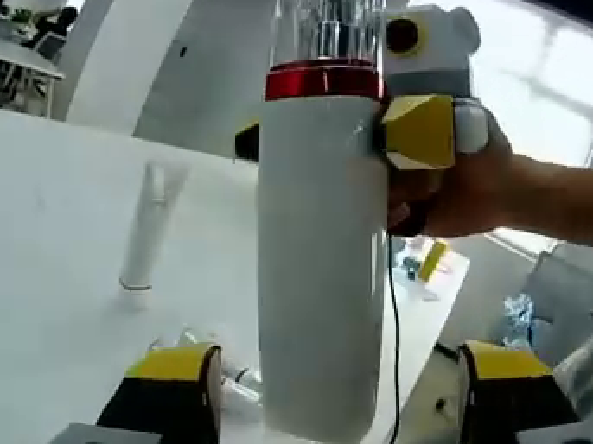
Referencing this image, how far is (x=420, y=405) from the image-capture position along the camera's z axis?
5.613ft

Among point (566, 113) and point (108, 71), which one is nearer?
point (566, 113)

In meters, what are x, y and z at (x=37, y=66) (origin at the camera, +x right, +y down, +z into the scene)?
(-1.709, -0.915, 1.750)

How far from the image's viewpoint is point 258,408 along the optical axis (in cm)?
33.4

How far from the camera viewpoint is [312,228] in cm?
10.7

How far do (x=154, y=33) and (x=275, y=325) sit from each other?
3025 millimetres

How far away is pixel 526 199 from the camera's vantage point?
23.1 centimetres

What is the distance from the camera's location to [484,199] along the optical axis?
0.231 meters

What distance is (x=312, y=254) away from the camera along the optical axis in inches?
4.22

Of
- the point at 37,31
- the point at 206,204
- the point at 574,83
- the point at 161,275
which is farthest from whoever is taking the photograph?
the point at 37,31

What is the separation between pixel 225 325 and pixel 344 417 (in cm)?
38.8

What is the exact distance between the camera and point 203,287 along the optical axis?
543mm

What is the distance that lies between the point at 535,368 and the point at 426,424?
73.22 inches

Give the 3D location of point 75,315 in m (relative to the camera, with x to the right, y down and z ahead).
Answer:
(-0.247, 0.109, 0.343)

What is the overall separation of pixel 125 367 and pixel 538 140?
2.679 m

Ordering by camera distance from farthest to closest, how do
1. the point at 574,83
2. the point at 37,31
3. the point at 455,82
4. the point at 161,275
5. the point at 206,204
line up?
1. the point at 37,31
2. the point at 574,83
3. the point at 206,204
4. the point at 161,275
5. the point at 455,82

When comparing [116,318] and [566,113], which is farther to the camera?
[566,113]

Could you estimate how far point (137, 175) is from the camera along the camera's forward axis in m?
0.873

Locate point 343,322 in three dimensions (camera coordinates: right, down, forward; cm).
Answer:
(1.4, 3.1, 10.9)

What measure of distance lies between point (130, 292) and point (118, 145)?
765 mm

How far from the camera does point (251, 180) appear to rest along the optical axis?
4.713 feet

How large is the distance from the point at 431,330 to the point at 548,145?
2.137 m

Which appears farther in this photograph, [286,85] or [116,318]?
[116,318]
